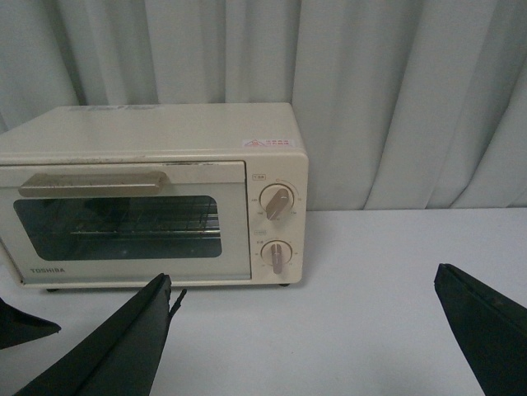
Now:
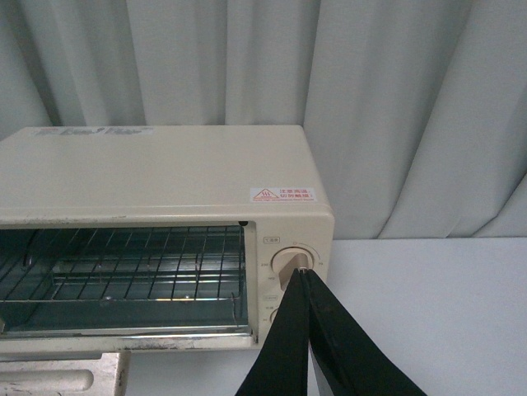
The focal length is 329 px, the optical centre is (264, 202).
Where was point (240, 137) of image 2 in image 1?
[237, 110]
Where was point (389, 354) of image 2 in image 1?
[366, 294]
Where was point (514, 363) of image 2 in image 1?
hidden
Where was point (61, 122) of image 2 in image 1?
[88, 104]
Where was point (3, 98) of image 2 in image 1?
[42, 82]
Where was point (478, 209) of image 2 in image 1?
[450, 180]
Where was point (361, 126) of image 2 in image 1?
[341, 103]
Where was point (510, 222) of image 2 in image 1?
[481, 192]
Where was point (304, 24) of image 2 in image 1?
[289, 16]
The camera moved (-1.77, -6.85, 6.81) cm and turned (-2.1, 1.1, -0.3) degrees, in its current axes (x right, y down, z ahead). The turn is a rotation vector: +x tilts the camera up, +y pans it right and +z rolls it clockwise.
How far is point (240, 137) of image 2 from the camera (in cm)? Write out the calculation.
In image 1: (237, 110)
Lens distortion: small
Corrected for the turn = (237, 110) rotated by (2.1, -1.1, 0.3) degrees = (231, 97)
Disparity in y = 97 - 137 = -40 px
Pixels from centre = 97 - 202 = -105 px
Depth = (focal length × move down - pixels from centre × move ahead) / disparity = (329 × (-6.85) - (-105) × 6.81) / (-40) = (-2253.65 - (-715.05)) / (-40) = -1538.6 / (-40) = 38.5 cm
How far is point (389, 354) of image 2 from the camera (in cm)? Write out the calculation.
In image 1: (366, 294)
Lens distortion: small
Corrected for the turn = (366, 294) rotated by (2.1, -1.1, 0.3) degrees = (358, 281)
Disparity in y = 281 - 354 = -73 px
Pixels from centre = 281 - 202 = 79 px
Depth = (focal length × move down - pixels from centre × move ahead) / disparity = (329 × (-6.85) - 79 × 6.81) / (-73) = (-2253.65 - 537.99) / (-73) = -2791.64 / (-73) = 38.2 cm
